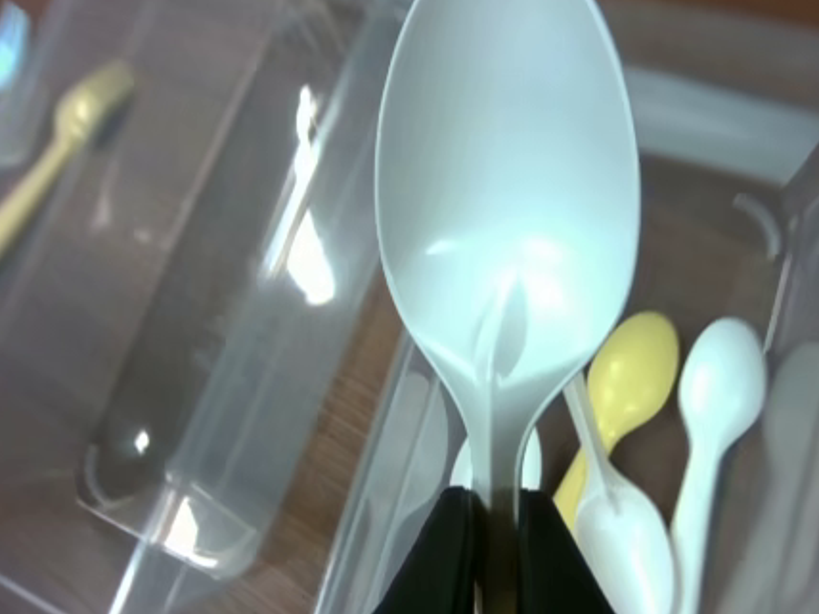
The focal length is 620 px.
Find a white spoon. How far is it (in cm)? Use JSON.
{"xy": [619, 530], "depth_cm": 24.7}
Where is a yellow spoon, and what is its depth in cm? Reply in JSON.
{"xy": [100, 92], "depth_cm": 34.2}
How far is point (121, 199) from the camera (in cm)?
33.0
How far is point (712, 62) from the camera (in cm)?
28.8
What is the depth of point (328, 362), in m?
0.294
